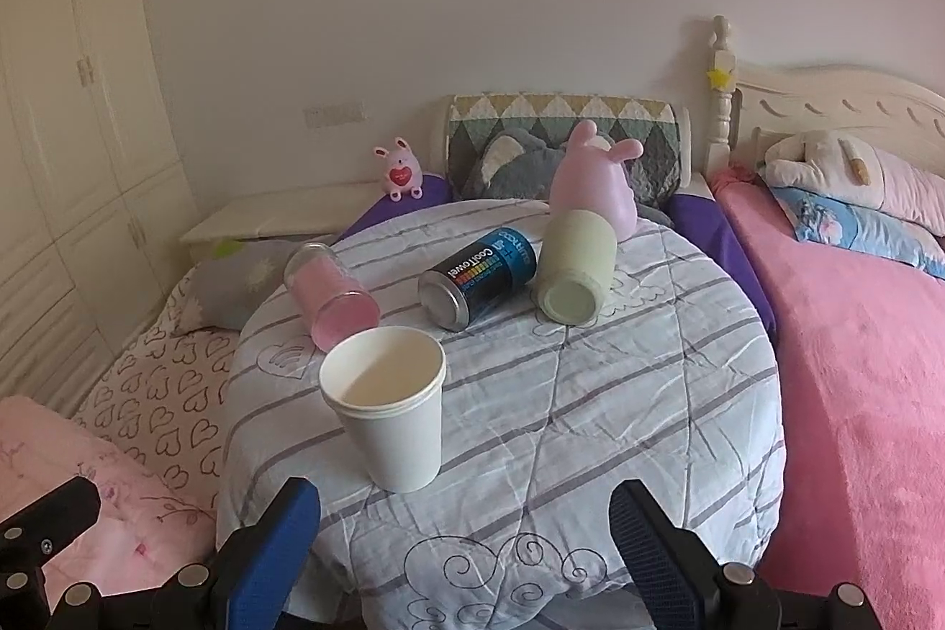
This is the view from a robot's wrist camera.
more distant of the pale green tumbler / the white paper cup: the pale green tumbler
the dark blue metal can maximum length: 4.9 inches
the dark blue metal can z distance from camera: 15.2 inches
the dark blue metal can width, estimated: 2.3 inches
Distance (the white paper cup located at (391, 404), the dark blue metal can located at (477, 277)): 7.7 inches
